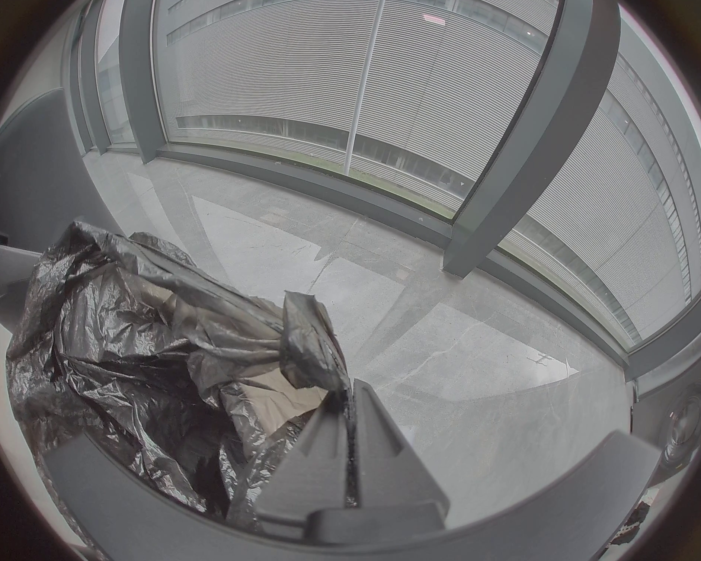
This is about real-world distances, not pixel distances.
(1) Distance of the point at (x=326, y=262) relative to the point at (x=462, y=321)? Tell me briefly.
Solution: 32.9 centimetres
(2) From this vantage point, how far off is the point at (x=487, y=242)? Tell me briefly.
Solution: Roughly 36.3 centimetres from the viewpoint.
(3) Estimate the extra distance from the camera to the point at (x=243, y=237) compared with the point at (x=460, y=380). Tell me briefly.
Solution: 10.6 centimetres behind.
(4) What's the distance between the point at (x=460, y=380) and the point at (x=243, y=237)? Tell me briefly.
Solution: It comes to 56.0 centimetres.
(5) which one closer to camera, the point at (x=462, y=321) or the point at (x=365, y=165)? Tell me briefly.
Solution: The point at (x=462, y=321) is the nearer one.
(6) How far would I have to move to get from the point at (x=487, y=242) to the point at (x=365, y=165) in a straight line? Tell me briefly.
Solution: They're about 38.2 centimetres apart.
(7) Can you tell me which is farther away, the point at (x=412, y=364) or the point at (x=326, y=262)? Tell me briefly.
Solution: The point at (x=326, y=262) is deeper.
